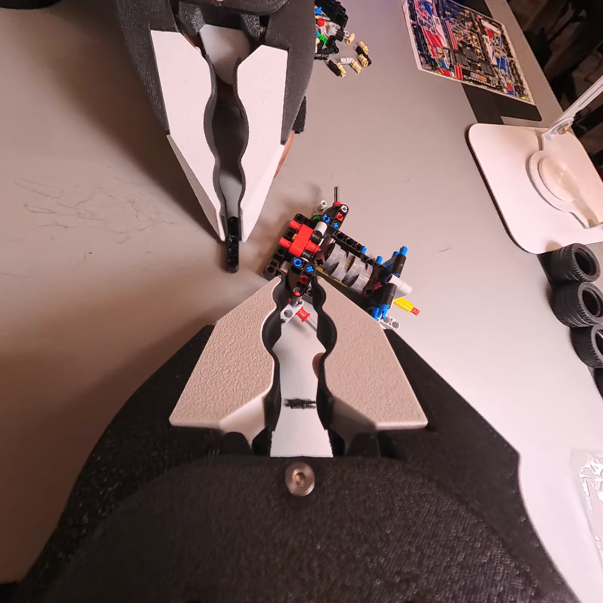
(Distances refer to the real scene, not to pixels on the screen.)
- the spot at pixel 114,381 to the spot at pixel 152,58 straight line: 16.5 centimeters
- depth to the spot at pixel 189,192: 18.1 centimeters
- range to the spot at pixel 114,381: 14.0 centimeters
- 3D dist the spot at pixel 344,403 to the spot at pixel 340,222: 14.2 centimeters
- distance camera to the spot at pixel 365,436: 6.0 centimeters
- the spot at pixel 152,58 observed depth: 12.2 centimeters
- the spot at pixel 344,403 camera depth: 6.8 centimeters
